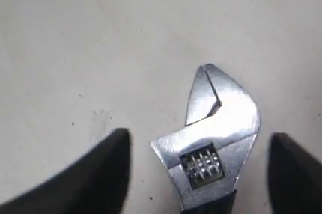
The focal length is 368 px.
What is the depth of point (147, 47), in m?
0.188
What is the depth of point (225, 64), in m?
0.184
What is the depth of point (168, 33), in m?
0.190
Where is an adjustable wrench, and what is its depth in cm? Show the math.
Location: (210, 149)
Opposite edges: (154, 151), (239, 172)
Apparent size = √((239 - 154)² + (172 - 151)²) = 88 px
True size ≈ 4.0 cm
Distance = focal length · true size / apparent size = 368 · 4.0 / 88 = 16.7 cm
